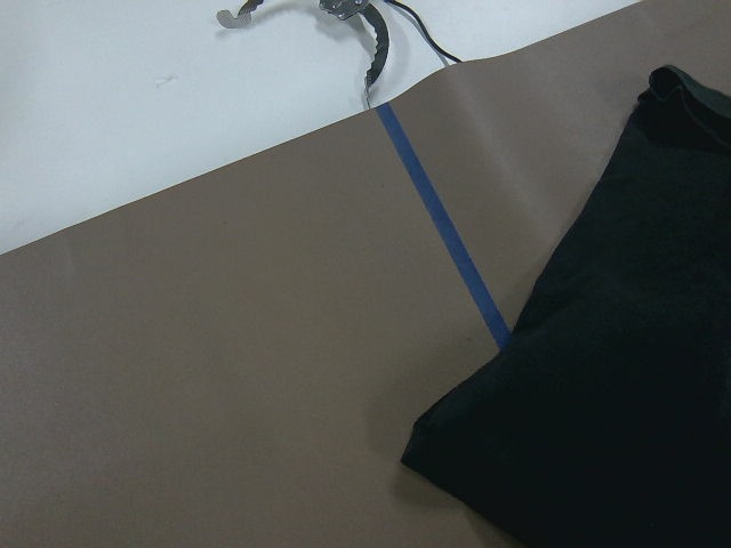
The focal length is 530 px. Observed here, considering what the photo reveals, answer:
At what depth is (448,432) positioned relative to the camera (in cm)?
28.4

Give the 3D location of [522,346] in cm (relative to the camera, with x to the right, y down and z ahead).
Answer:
(8.6, 3.8, 29.4)

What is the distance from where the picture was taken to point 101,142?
503 millimetres

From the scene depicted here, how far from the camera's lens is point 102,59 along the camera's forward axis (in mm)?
538

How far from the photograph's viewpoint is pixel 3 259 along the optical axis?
13.97 inches

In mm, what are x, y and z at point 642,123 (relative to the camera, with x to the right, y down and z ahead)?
(180, -100, 345)

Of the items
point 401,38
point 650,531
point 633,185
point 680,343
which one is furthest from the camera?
point 401,38

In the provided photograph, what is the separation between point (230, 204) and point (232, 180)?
1.8cm

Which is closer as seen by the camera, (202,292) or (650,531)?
(650,531)

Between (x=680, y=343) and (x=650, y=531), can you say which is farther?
(x=680, y=343)

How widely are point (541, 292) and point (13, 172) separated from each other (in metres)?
0.49

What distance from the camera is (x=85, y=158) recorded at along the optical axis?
1.633ft

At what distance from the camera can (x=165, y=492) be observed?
0.970ft

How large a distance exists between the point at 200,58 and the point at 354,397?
1.299ft

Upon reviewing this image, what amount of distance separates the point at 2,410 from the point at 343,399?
20.8 centimetres

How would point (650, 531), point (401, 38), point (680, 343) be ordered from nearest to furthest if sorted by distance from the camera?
1. point (650, 531)
2. point (680, 343)
3. point (401, 38)

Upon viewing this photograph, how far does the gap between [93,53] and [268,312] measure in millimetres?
398

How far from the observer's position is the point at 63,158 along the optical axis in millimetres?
500

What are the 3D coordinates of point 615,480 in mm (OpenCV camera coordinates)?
(129, 105, 274)

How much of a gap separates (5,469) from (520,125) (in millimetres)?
382

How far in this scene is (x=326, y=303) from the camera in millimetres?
324

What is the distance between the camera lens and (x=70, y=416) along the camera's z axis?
1.034ft

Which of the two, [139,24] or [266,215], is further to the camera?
[139,24]
